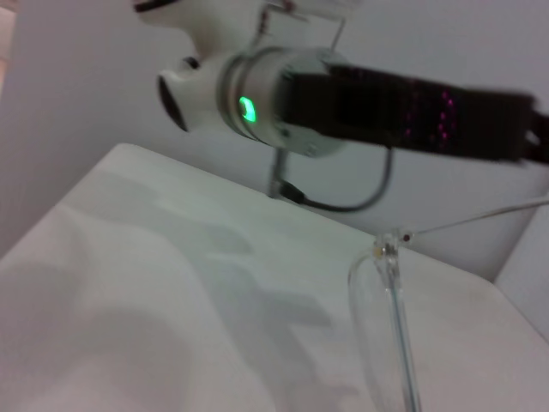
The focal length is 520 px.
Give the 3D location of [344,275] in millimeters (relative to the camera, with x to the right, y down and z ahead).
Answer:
(75, 79, 604)

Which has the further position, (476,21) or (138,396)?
(476,21)

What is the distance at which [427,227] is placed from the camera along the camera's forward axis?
784 millimetres

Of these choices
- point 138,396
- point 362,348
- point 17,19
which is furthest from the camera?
point 17,19

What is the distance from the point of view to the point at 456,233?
2.589 ft

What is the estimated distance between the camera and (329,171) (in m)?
0.744

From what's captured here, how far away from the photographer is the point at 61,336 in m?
0.318

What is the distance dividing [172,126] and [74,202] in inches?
10.06

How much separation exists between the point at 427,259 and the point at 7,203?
2.028 feet

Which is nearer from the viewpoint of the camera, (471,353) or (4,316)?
(4,316)

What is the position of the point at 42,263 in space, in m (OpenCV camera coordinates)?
(-0.171, 0.040, 0.376)

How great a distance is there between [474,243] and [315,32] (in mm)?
397

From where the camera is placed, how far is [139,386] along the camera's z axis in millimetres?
308

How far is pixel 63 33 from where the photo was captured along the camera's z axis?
25.98 inches

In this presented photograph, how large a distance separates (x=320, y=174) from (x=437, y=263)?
0.741 feet

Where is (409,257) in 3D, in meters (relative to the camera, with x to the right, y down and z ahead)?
(0.188, 0.074, 0.757)

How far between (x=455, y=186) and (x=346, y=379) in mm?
441

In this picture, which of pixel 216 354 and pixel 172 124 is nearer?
pixel 216 354

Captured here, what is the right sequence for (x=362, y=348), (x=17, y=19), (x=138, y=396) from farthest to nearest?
1. (x=17, y=19)
2. (x=362, y=348)
3. (x=138, y=396)

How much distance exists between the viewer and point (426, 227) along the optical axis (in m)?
0.784

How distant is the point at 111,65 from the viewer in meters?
0.677

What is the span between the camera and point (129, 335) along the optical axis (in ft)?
1.133

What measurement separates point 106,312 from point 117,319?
1.0 centimetres
